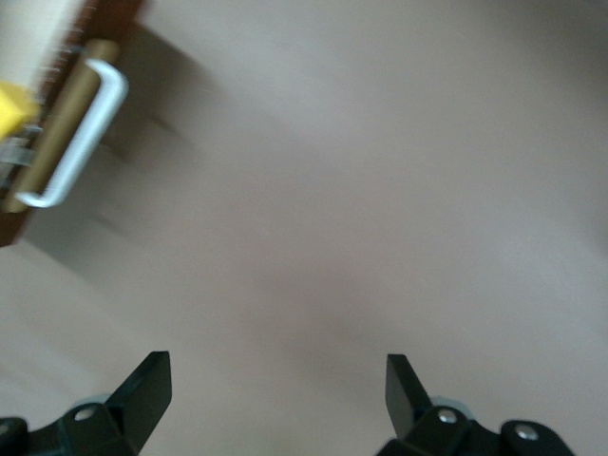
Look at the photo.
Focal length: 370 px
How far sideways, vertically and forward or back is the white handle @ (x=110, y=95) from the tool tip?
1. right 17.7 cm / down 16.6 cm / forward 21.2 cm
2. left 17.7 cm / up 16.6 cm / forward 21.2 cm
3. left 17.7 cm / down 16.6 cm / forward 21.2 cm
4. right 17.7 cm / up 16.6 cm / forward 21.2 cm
2.
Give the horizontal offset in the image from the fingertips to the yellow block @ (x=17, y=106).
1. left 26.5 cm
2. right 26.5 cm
1.
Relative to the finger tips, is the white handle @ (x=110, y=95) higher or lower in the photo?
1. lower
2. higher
2.
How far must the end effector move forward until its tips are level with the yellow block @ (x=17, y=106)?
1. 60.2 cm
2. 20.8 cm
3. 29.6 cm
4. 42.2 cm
2.
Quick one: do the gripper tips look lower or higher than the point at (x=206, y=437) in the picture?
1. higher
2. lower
1.
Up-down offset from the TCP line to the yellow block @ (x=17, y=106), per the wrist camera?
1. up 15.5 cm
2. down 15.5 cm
1.
